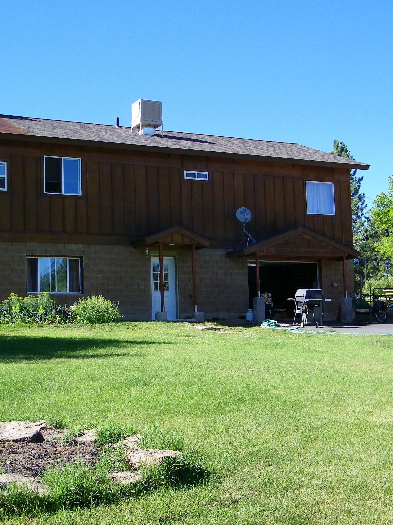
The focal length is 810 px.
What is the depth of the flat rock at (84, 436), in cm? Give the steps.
Endpoints: (72, 439), (97, 435)
Physical size ≈ 21.8 cm
Size in pixels = √((97 - 72)² + (439 - 435)²) = 25 px
Depth = focal length × physical size / size in pixels = 810 × 21.8 / 25 = 706.3 cm
